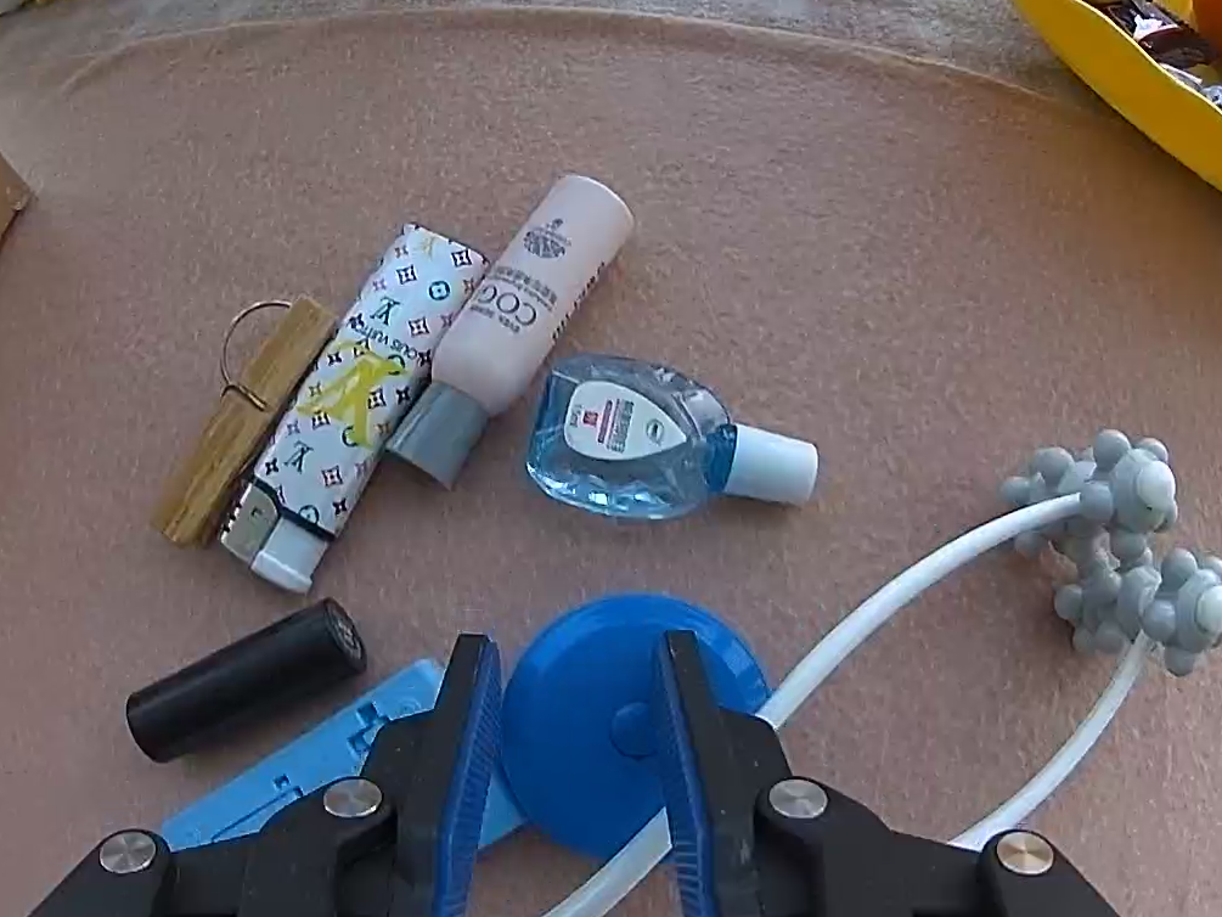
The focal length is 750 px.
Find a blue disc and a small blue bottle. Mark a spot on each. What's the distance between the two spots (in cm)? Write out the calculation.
Blue disc: pixel (580, 768), depth ≈ 11.7 cm
Small blue bottle: pixel (628, 438), depth ≈ 13.8 cm
Offset across the image ≈ 5.5 cm
Depth offset = 13.8 - 11.7 = 2.1 cm
Total distance = √(offset across the image² + depth offset²) = √(5.5² + 2.1²) = 5.9 cm
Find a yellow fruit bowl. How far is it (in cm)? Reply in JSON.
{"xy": [1127, 76], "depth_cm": 13.9}
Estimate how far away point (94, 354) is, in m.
0.170
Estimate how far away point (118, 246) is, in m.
0.181
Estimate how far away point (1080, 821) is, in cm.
12.3
